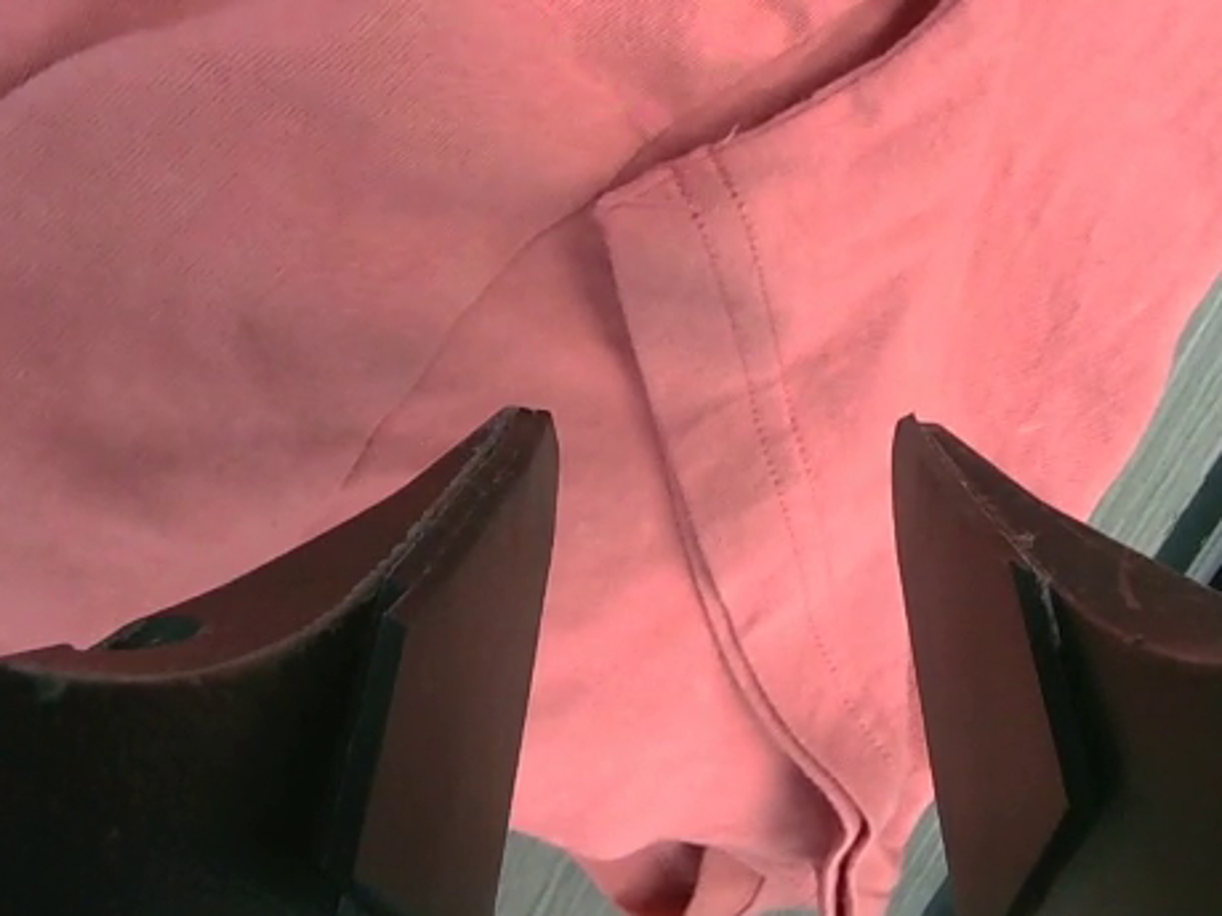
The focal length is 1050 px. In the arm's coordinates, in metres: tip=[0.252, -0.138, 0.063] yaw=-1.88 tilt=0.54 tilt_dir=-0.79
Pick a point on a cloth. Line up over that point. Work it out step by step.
Cloth: pixel (728, 67)
Spot straight below the gripper: (670, 346)
Error right in the picture: about 0.012 m
Error up in the picture: about 0.046 m
Picture right, in the arm's axes = (cos(yaw), sin(yaw)) = (cos(-1.88), sin(-1.88)) = (-0.304, -0.953)
Picture up, in the arm's axes = (-sin(yaw), cos(yaw)) = (0.953, -0.304)
Move = error right * picture right + error up * picture up = 0.012 * (-0.304, -0.953) + 0.046 * (0.953, -0.304) = (0.040, -0.025) m
Target = tip + move = (0.252, -0.138) + (0.040, -0.025) = (0.292, -0.163) m
Distance to move = sqrt(0.040^2 + (-0.025)^2) = 0.047 m
Lined up before moving (within 0.02 m)? 0.047 >= 0.02, so no
